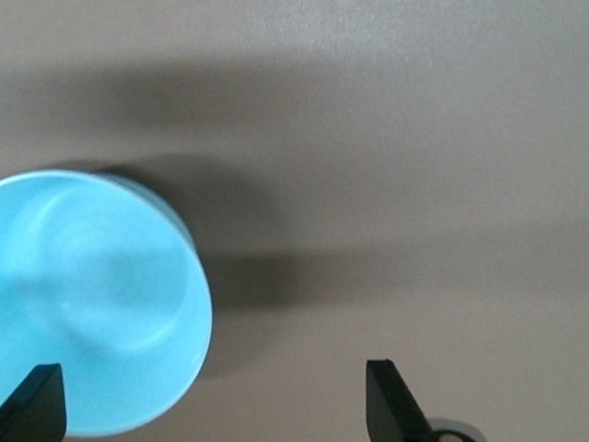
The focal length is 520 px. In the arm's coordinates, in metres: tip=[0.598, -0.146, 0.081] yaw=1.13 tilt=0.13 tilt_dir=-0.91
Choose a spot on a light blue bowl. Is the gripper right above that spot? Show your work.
Light blue bowl: at (70, 268)
Going straight down, the gripper lands at: (236, 267)
Error right in the image ≈ -0.081 m
Error up in the image ≈ -0.001 m
Image right, in the arm's axes = (cos(yaw), sin(yaw)) = (cos(1.13), sin(1.13)) = (0.427, 0.904)
Image up, in the arm's axes = (-sin(yaw), cos(yaw)) = (-0.904, 0.427)
Move = error right × image right + error up × image up = -0.081 × (0.427, 0.904) + (-0.001) × (-0.904, 0.427) = (-0.034, -0.074) m
Goal = tip + move = (0.598, -0.146) + (-0.034, -0.074) = (0.564, -0.220) m
Distance to move = √((-0.034)² + (-0.074)²) = 0.081 m
Lined up (within 0.02 m)? 0.081 ≥ 0.02, so no
